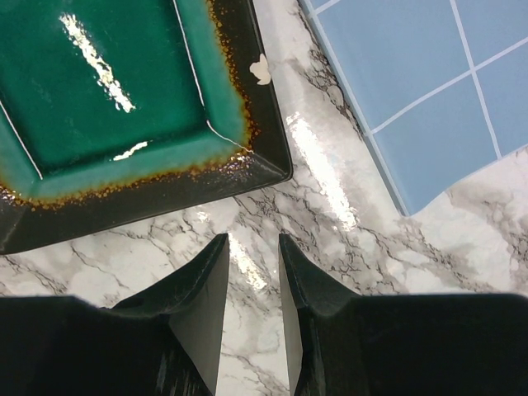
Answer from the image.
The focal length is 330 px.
Operator: Tool tip moves 5.3 cm along its heading. Still short of the teal plate @ <140, 113> afterwards? (yes/no)
Robot: Yes.
Operator: Tell me the sideways distance I'd have to cover to line up with the teal plate @ <140, 113>. (in centimeters)
Robot: Left by 7.3 cm.
